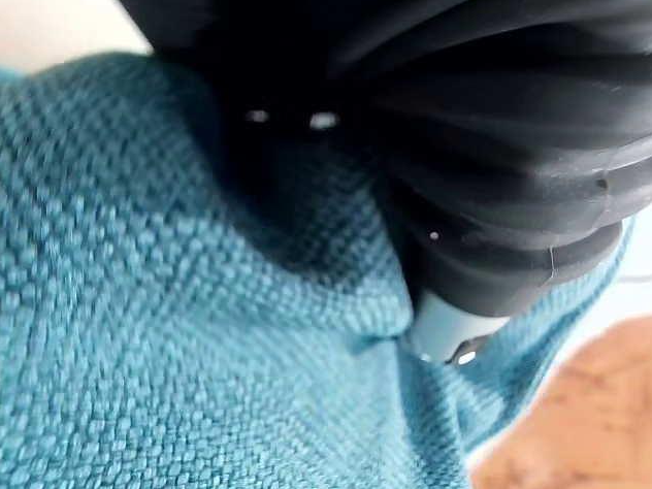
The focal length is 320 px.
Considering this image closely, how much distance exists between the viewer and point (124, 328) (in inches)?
2.48

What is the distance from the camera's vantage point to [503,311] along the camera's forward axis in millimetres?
71

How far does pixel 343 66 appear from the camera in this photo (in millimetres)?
68

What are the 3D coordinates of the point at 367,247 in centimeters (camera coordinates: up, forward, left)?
(-0.1, 6.9, -0.9)

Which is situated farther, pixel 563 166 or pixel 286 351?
pixel 286 351

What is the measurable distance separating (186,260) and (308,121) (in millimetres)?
42

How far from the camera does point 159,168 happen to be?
0.202 feet

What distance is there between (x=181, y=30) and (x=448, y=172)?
6.6 cm

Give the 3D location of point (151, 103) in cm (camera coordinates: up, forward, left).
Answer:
(2.7, 6.4, 3.3)

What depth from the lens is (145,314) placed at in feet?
0.211

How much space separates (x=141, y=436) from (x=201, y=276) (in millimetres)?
37

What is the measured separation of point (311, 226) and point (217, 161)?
2.4 centimetres

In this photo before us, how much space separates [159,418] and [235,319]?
2.6cm

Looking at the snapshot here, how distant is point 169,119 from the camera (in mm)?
65

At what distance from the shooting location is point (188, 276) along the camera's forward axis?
0.211ft

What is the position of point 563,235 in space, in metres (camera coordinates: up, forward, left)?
(0.002, 0.063, -0.047)

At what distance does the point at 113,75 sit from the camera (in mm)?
64

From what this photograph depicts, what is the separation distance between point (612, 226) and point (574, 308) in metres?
0.043

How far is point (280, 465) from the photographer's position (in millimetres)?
79
